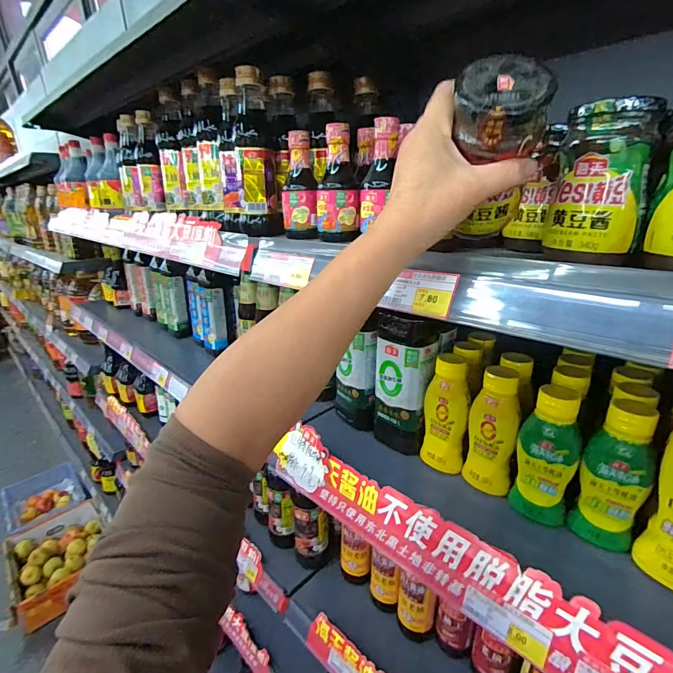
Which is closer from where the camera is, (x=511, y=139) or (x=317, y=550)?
(x=511, y=139)

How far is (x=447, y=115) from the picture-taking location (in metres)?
0.28

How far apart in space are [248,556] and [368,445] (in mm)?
430

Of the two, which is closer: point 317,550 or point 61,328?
point 317,550

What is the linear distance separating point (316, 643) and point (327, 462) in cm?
40.1

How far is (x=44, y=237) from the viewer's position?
1.69 meters

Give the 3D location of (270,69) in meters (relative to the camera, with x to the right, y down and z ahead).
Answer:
(-0.111, -0.447, 0.649)

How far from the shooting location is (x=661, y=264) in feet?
0.98

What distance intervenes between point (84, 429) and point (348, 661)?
7.021ft

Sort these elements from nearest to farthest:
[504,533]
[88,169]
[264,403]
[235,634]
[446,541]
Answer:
[264,403] < [446,541] < [504,533] < [235,634] < [88,169]

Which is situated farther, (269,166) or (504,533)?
(269,166)

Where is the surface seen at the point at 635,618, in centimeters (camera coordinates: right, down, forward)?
(26.9, 25.4, 35.0)

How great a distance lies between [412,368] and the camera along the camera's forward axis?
52.4 centimetres

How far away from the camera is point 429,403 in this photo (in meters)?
0.53

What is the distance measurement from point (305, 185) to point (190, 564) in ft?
1.66

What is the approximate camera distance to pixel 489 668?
0.60 metres

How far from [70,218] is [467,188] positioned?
129.2cm

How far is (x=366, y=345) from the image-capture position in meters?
0.58

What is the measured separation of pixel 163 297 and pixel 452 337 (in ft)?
2.76

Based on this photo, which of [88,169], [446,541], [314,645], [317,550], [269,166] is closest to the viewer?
[446,541]

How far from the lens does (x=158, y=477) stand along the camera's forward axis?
0.24m

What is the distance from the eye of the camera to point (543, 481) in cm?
43.9

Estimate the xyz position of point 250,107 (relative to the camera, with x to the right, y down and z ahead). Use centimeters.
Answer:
(-13.1, -34.8, 59.1)
